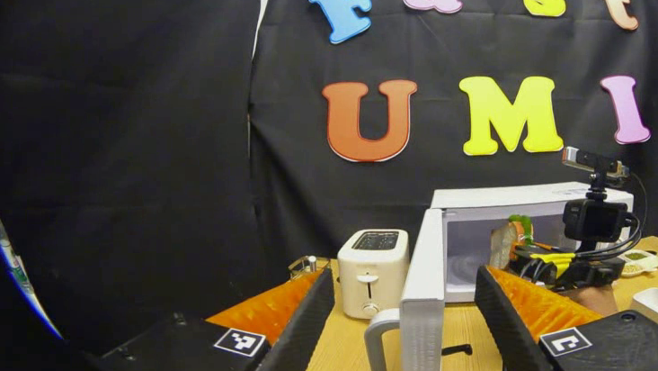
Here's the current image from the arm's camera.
> Please tell me whether the surface at 322,221 or the surface at 493,121 is farther from the camera.
A: the surface at 322,221
B: the surface at 493,121
A
> Work out which of the surface at 633,294 and the surface at 238,285 is closer to the camera.
A: the surface at 633,294
B: the surface at 238,285
A
> 0.2 m: is the surface at 655,107 farther than that from the camera?
A: Yes
B: No
A
> From the surface at 322,221, how far is the surface at 633,294?
A: 9.133 m
B: 4.200 m
C: 1.931 m
D: 0.888 m
D
